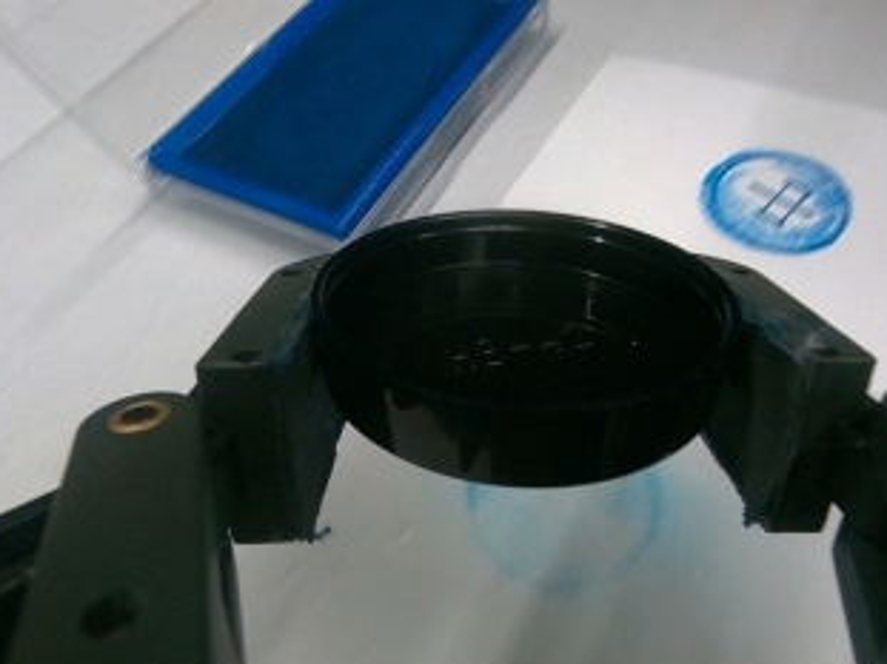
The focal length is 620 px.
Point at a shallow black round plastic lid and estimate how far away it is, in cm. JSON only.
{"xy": [526, 329], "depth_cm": 9.3}
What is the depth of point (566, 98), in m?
0.223
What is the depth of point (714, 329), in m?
0.086
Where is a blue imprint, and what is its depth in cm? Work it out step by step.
Pixel: (774, 195)
Edges: (703, 202), (848, 202)
Size in the image = 848 − 703 = 145 px
Real size ≈ 4.3 cm
Depth = focal length × real size ÷ size in the image = 620 × 4.3 ÷ 145 = 18.4 cm
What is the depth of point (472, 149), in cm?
21.4
